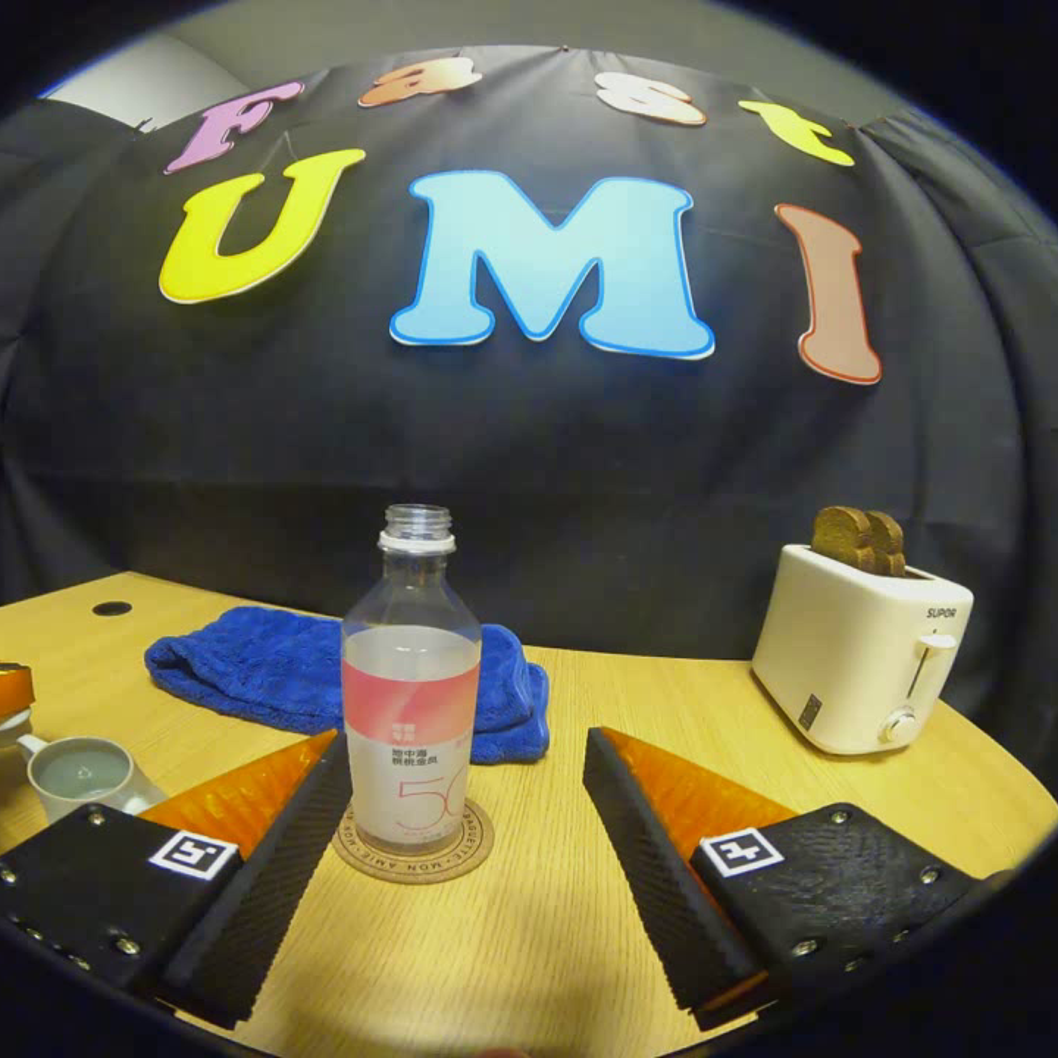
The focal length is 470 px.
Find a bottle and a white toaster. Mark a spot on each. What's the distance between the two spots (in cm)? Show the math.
Bottle: pixel (407, 634), depth: about 16.4 cm
White toaster: pixel (857, 644), depth: about 22.8 cm
Difference in the image plane: about 28.5 cm
Depth difference = 22.8 - 16.4 = 6.4 cm
Straight-line distance = sqrt(difference in the image plane^2 + depth difference^2) = sqrt(28.5^2 + 6.4^2) = 29.2 cm
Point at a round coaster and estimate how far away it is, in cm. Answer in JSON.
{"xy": [459, 857], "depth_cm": 18.8}
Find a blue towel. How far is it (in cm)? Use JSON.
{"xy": [250, 666], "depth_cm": 34.8}
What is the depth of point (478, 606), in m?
0.52
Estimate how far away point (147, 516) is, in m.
0.60
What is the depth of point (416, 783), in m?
0.17
